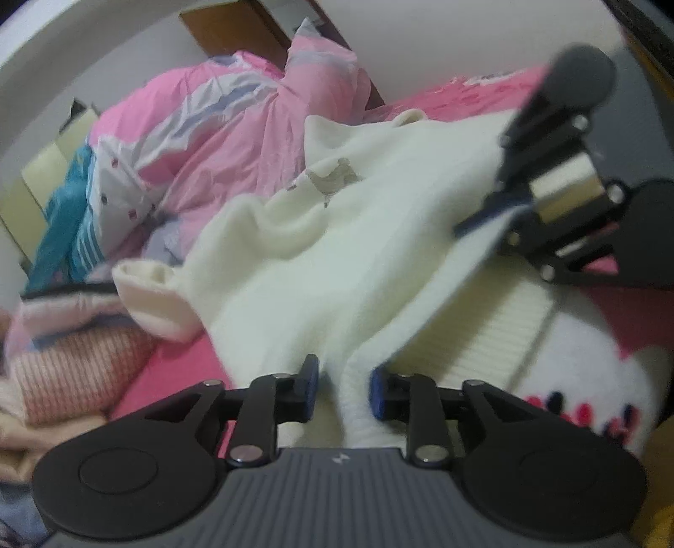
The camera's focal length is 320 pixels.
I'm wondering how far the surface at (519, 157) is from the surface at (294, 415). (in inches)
5.8 in
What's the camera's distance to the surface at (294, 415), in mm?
95 mm
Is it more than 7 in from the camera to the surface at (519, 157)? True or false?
false
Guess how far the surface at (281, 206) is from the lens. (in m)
0.358 m
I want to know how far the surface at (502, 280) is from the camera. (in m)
0.154 m
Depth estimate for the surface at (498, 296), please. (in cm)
15.0 cm
